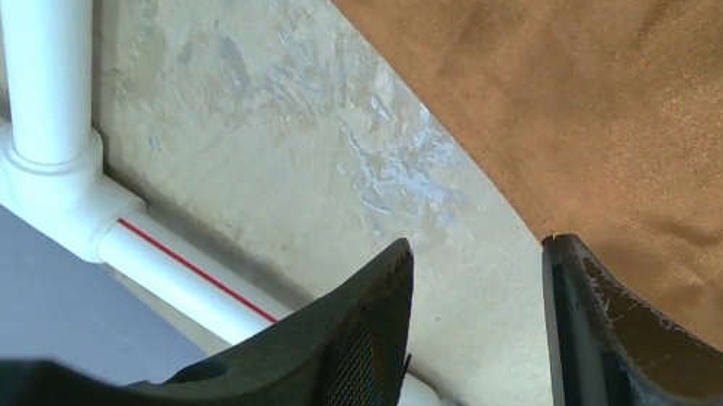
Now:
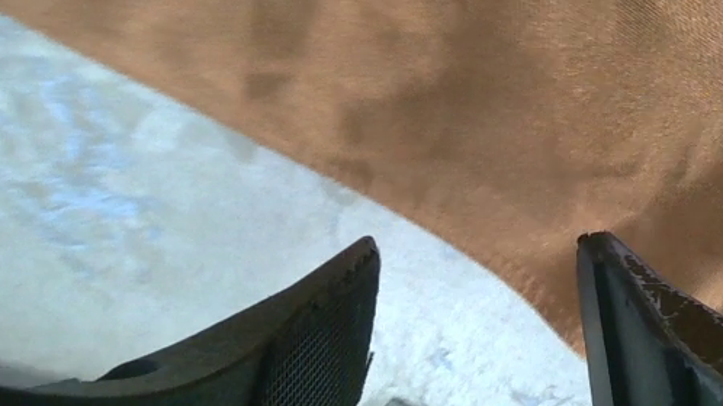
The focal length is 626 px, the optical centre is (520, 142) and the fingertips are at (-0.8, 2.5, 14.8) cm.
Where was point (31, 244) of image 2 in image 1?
[351, 198]
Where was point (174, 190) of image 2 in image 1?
[481, 192]
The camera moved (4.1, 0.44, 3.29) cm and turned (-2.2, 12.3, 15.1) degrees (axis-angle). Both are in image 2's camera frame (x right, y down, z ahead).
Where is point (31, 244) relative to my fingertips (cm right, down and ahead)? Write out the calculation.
Match in image 1: (351, 198)
Lens distortion: small
Corrected for the turn = (351, 198) rotated by (2.2, -12.3, -15.1) degrees = (218, 242)
Shift in x = 218 - 31 = 187 px
Pixels from centre = 218 - 520 = -302 px
Depth = (focal length * move right - pixels from centre * move ahead) / shift = (626 * 4.1 - (-302) * 3.29) / 187 = (2566.6 - (-993.58)) / 187 = 3560.18 / 187 = 19.0 cm
Right of the camera ~ -15.1 cm
Down from the camera ~ 3.1 cm
From the fingertips = (right, down, depth) - fingertips = (-15.1, 3.1, 19.0) - (-0.8, 2.5, 14.8) = (-14.3, 0.6, 4.2) cm
Between the fingers? no
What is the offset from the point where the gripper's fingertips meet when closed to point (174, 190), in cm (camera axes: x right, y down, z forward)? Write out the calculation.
Match in image 1: (481, 192)
Lens distortion: small
Corrected for the turn = (481, 192) rotated by (2.2, -12.3, -15.1) degrees = (356, 196)
Shift in x = 356 - 174 = 182 px
Pixels from centre = 356 - 520 = -164 px
Depth = (focal length * move right - pixels from centre * move ahead) / shift = (626 * 4.1 - (-164) * 3.29) / 182 = (2566.6 - (-539.56)) / 182 = 3106.16 / 182 = 17.1 cm
Right of the camera = (x - centre x) * depth / focal length = (174 - 520) * 17.1 / 626 = -9.5 cm
Down from the camera = (y - centre y) * depth / focal length = (190 - 142) * 17.1 / 626 = 1.3 cm
From the fingertips = (right, down, depth) - fingertips = (-9.5, 1.3, 17.1) - (-0.8, 2.5, 14.8) = (-8.7, -1.2, 2.3) cm
Between the fingers? no
